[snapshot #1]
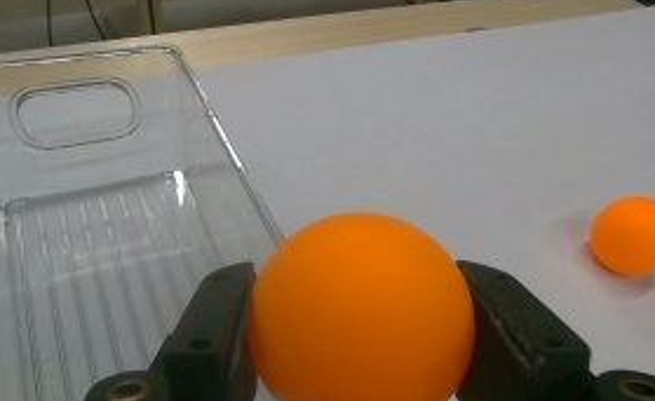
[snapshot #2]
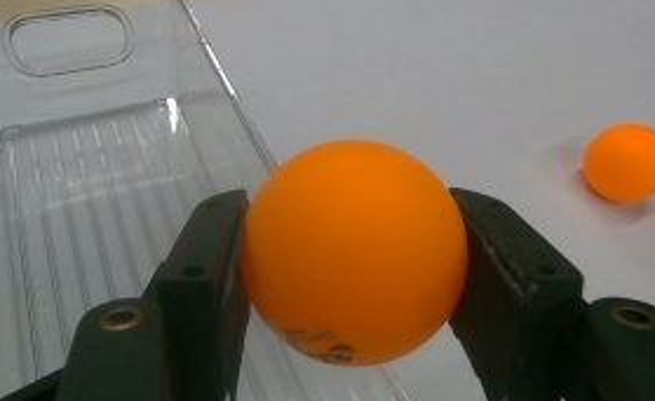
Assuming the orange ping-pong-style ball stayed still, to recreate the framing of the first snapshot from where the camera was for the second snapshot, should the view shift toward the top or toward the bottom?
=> Toward the top
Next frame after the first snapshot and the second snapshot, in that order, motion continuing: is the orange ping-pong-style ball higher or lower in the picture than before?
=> Higher
